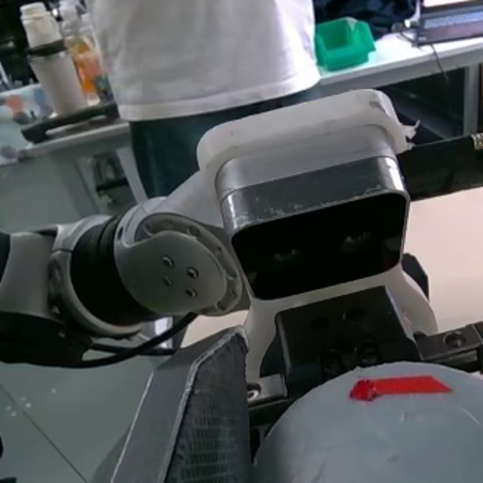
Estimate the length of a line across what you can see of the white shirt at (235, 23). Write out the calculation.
Real size ~ 36.4 cm
Endpoints: (96, 36), (313, 17)
Size in pixels = sqrt((313 - 96)**2 + (36 - 17)**2) = 218 px
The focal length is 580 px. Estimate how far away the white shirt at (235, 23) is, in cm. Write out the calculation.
Distance = focal length * real size / size in pixels = 580 * 36.4 / 218 = 96.8 cm
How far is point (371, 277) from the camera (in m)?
0.154
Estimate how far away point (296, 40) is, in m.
0.966
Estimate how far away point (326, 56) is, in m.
1.143
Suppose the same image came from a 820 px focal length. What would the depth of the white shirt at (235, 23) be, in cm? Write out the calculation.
Distance = focal length * real size / size in pixels = 820 * 36.4 / 218 = 136.9 cm
